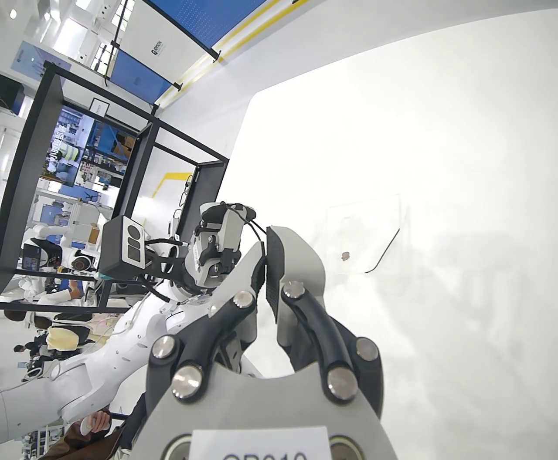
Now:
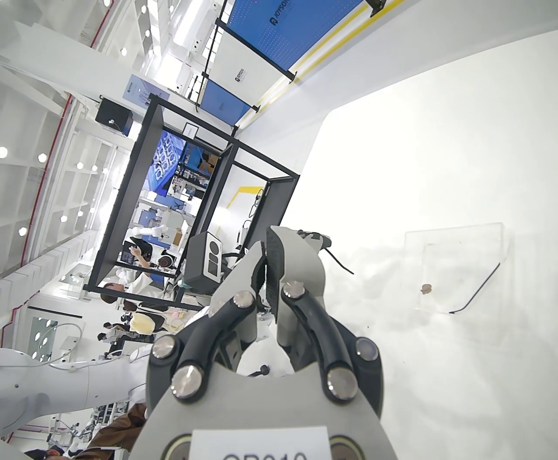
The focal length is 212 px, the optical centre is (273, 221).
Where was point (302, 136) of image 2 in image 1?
[231, 119]
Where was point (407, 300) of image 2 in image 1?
[331, 267]
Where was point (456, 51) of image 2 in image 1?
[370, 45]
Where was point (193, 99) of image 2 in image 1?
[101, 71]
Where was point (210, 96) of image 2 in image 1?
[122, 69]
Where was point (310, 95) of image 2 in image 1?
[237, 76]
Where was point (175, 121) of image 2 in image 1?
[78, 95]
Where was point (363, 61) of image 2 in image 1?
[288, 46]
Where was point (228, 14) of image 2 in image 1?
out of view
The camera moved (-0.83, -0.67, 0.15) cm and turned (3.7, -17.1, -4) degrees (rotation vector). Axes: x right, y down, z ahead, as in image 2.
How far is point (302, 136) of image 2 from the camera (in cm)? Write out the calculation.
Same point in image 1: (231, 119)
Lens distortion: small
Corrected for the turn = (231, 119) rotated by (-3.7, 17.1, 4) degrees = (302, 136)
Shift in x = 302 - 302 = 0 px, too small to triangulate
Depth ≈ 209.7 cm
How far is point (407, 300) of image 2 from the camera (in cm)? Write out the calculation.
Same point in image 1: (331, 267)
Lens distortion: small
Corrected for the turn = (331, 267) rotated by (-3.7, 17.1, 4) degrees = (405, 296)
Shift in y = 296 - 300 = -4 px, too small to triangulate
Depth ≈ 26.9 cm
